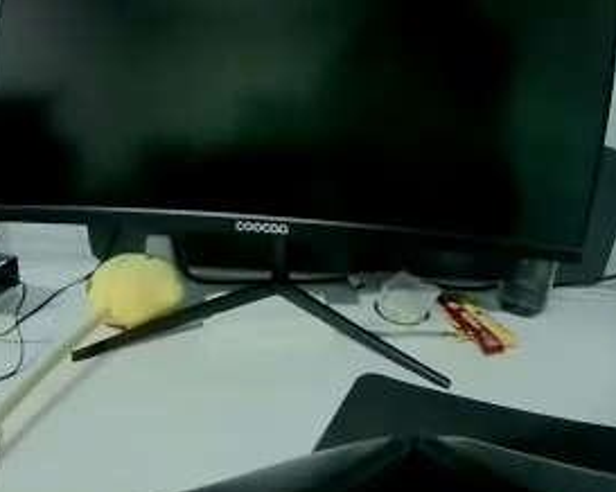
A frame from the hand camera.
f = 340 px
- Tell me the distance from the camera to point (377, 75). A rough figure will do.
- 10 in
- Tell me the distance from the camera to point (562, 177). A rough figure will do.
- 10 in
- Tell me the distance from the camera to point (337, 7). A rough figure will do.
- 9 in
- Tell me the distance from the camera to point (247, 396). A rough figure will do.
- 10 in
- Tell me the distance from the camera to point (504, 314). A rough figure will do.
- 15 in
- Tell me the distance from the camera to point (339, 271). A rough figure will do.
- 17 in
- I'd like the distance from the camera to point (362, 39). A rough figure will do.
- 10 in
- how far apart point (504, 314) and point (362, 39)
A rough figure will do.
- 14 in
